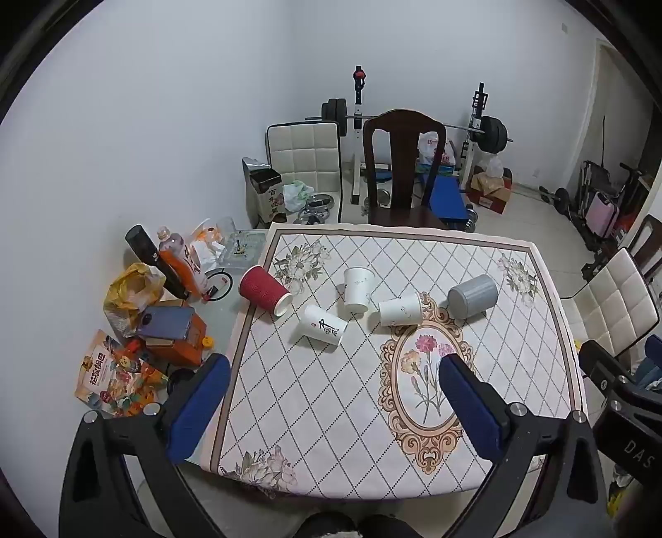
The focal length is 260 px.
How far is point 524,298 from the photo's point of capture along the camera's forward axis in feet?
1.845

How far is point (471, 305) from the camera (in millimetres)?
494

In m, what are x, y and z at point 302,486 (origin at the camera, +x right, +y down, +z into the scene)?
(-0.054, 0.379, 0.354)

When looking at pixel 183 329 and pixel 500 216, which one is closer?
pixel 183 329

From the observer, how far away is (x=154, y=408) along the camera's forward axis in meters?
0.063

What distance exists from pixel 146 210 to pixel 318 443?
2.259ft

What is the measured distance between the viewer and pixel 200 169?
736 mm

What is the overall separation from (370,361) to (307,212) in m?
0.966

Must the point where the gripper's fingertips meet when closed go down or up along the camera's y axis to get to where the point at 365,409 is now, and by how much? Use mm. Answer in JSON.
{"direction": "down", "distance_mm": 214}

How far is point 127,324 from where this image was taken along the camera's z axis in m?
0.441

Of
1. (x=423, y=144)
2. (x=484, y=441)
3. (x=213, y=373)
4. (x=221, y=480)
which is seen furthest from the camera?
(x=423, y=144)

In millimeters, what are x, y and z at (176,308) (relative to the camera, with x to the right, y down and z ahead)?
(-327, 59, 460)

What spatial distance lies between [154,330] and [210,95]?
0.825 m

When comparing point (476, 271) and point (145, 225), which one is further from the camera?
point (476, 271)

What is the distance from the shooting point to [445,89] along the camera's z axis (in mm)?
1575

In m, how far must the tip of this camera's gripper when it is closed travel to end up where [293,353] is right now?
0.424

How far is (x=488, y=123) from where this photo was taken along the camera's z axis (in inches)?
57.27

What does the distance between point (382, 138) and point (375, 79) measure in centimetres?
61.8

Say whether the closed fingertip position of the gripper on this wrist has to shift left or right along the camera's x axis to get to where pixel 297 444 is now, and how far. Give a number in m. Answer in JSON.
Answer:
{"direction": "left", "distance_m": 0.065}

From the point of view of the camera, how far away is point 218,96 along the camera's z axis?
71.7cm

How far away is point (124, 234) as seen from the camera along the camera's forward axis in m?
0.458

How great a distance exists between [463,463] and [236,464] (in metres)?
0.446

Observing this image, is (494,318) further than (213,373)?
Yes

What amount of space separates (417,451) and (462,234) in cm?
62.7

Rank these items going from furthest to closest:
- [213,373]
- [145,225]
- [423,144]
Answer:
[423,144] → [145,225] → [213,373]

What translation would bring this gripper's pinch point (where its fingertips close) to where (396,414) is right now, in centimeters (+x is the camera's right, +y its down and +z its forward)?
(12.4, 22.5, 30.2)

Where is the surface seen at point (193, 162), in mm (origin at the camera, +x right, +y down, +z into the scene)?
(-463, -392, 688)
